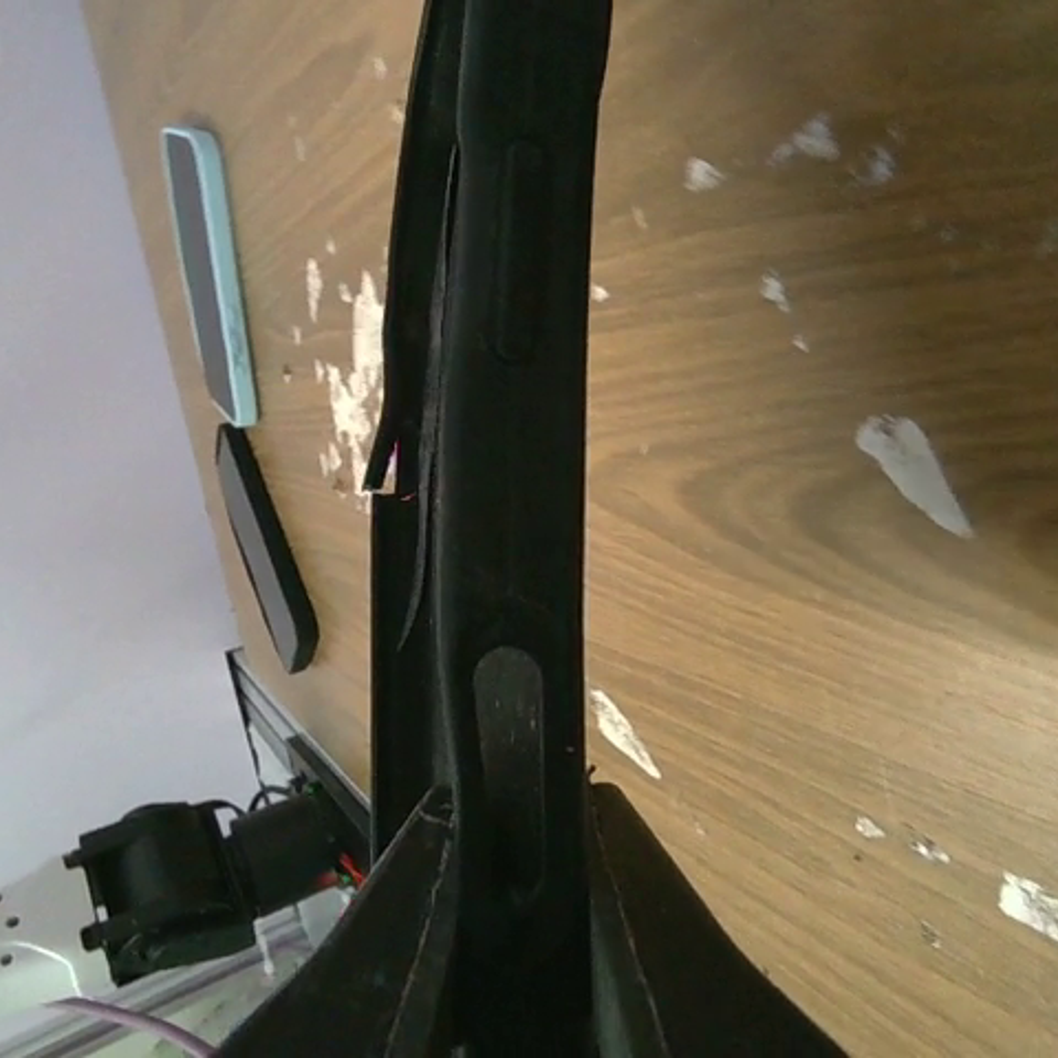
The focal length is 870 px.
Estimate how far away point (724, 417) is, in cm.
16.1
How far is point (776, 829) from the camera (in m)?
0.178
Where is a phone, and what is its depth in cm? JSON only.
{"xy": [195, 166], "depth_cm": 41.7}
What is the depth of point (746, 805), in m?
0.185
